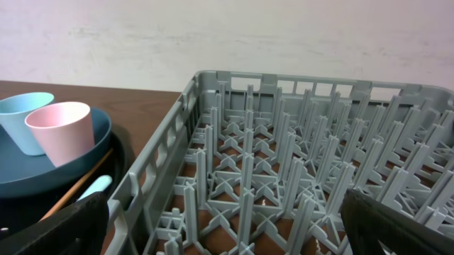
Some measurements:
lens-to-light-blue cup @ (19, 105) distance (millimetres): 354
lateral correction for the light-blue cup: left
